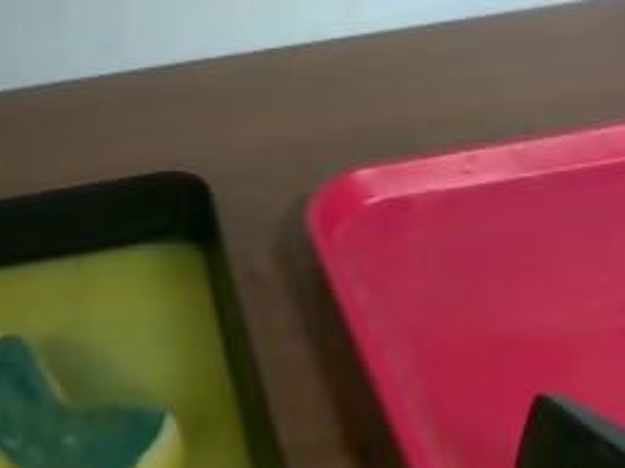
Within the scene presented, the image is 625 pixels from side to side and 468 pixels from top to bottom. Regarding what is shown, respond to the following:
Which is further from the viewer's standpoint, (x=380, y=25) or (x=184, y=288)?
(x=380, y=25)

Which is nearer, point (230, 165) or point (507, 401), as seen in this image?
point (507, 401)

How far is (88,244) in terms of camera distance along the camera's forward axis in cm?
40.2

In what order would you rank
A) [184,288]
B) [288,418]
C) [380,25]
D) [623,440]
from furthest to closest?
[380,25]
[184,288]
[288,418]
[623,440]

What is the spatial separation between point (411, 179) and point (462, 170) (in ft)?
0.092

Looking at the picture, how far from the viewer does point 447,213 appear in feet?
1.414

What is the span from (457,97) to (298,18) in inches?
6.04

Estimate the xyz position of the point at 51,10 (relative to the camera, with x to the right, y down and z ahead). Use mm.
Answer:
(-200, -172, 571)

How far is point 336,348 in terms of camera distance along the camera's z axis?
353 millimetres

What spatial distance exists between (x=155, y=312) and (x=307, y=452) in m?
0.102

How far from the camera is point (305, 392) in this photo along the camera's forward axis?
1.094 ft

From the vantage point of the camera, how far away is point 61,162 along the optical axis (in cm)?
49.6

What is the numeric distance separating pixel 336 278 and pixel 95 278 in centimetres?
12.0

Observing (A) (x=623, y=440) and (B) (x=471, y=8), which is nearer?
(A) (x=623, y=440)

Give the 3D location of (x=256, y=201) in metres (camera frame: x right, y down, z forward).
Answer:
(-0.032, -0.018, 0.449)

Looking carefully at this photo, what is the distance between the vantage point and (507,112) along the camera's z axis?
1.706 ft

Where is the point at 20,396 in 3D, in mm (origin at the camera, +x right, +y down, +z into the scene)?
(-111, 63, 290)

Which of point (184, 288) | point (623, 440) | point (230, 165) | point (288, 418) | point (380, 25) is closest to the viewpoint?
point (623, 440)

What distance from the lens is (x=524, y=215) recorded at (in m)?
0.427

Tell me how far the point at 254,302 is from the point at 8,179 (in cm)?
20.7

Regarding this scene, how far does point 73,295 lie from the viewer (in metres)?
0.376

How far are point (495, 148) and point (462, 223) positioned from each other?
57 mm

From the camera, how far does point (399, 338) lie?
35.6cm
